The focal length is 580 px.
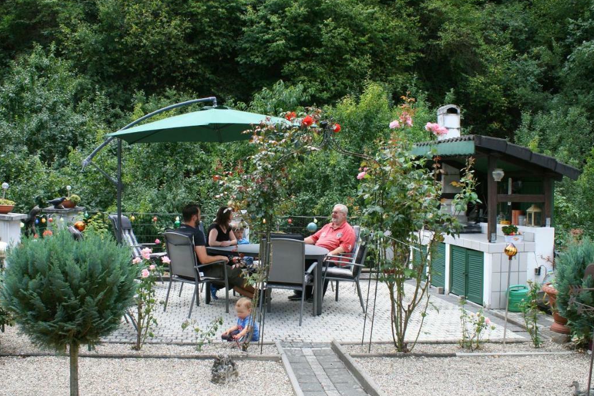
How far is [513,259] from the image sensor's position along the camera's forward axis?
23.9ft

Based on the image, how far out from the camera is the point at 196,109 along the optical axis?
1900 centimetres

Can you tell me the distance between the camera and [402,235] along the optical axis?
5190 mm

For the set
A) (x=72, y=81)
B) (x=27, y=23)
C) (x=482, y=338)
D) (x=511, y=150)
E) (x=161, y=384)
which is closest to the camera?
(x=161, y=384)

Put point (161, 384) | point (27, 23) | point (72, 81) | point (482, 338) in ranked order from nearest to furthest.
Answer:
1. point (161, 384)
2. point (482, 338)
3. point (72, 81)
4. point (27, 23)

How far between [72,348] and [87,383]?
945 mm

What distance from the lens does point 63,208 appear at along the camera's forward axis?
8.84m

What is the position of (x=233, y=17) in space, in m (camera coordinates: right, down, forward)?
(-2.20, -6.29, 20.39)

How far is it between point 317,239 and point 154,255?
2.27 m

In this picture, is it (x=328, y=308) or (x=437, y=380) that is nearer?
(x=437, y=380)

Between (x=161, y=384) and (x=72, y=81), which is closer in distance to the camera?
(x=161, y=384)

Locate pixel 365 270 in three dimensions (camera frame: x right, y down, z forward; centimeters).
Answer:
(115, 121, 983)

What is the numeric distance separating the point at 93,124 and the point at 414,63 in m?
11.5

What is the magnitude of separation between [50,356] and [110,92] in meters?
16.1

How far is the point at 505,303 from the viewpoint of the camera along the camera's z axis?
23.8 feet

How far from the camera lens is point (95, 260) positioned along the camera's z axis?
3.36 meters

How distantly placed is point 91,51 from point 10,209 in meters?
14.1

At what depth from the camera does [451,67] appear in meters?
21.9

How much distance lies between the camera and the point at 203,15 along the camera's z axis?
1986cm

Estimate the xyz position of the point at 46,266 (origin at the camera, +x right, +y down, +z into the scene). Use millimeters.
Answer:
(-1427, 390, 3266)

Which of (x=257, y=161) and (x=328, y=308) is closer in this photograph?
(x=257, y=161)

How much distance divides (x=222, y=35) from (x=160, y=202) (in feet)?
34.6

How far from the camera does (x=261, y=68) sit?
2007 centimetres
